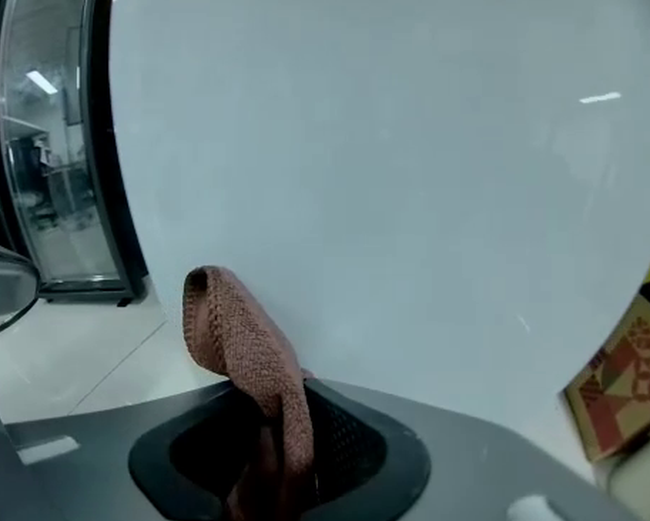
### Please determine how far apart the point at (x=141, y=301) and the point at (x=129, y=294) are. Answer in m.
Estimated: 0.041 m.

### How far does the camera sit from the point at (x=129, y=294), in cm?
I'd estimate 33.7 cm.

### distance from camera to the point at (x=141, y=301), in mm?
Its depth is about 372 mm.

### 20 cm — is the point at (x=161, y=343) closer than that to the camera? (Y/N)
N

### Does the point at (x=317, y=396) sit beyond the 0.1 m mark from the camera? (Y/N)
N

